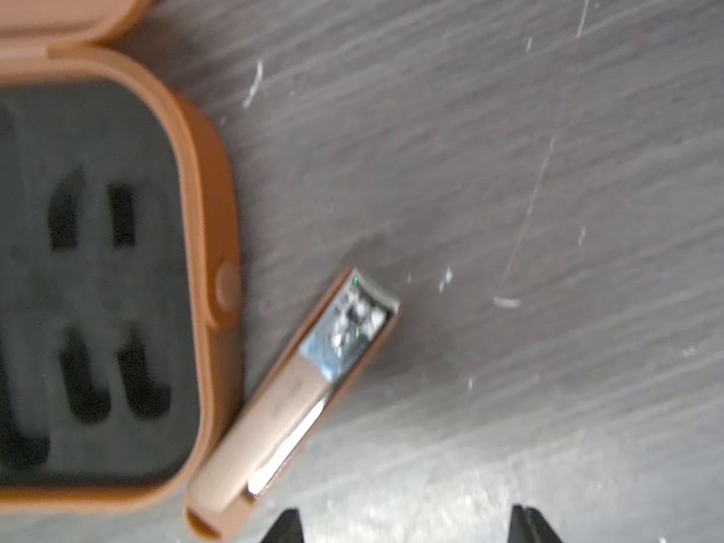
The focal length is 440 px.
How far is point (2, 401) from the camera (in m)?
0.118
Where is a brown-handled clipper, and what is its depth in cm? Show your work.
Location: (349, 323)
Opposite edges: (194, 531), (378, 285)
Size in the image = √((378 − 194)² + (531 − 285)²) = 307 px
Physical size ≈ 8.6 cm
Depth = focal length × physical size / size in the image = 440 × 8.6 / 307 = 12.3 cm
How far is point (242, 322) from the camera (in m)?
0.127
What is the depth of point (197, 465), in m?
0.117
